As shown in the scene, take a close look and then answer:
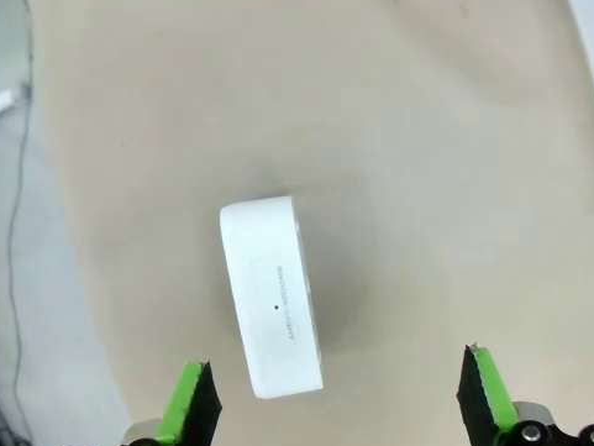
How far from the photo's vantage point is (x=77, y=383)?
4.361 ft

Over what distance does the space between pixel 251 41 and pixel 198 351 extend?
0.846 feet

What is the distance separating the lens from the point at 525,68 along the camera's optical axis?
0.32 meters

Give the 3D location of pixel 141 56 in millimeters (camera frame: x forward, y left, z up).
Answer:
(340, 129, 139)

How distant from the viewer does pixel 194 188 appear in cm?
34.8

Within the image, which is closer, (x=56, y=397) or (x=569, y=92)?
(x=569, y=92)

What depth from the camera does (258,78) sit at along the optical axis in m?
0.34

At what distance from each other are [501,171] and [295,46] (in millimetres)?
191

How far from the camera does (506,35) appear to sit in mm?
320

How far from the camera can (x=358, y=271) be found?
0.35m

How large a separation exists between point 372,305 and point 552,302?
160 mm

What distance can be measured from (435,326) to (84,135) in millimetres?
335

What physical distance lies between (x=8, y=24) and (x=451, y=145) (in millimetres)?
1581

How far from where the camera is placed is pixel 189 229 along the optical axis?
35.1 centimetres

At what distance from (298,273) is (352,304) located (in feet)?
0.30

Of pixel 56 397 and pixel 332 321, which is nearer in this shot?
pixel 332 321

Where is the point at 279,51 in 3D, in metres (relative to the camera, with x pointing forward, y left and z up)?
(0.333, 0.014, 0.134)

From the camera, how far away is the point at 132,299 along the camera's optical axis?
36.0cm

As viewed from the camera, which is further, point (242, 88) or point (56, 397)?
point (56, 397)

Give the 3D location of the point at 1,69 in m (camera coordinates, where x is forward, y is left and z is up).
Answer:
(1.248, 1.018, 0.533)

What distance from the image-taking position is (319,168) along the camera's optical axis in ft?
1.12
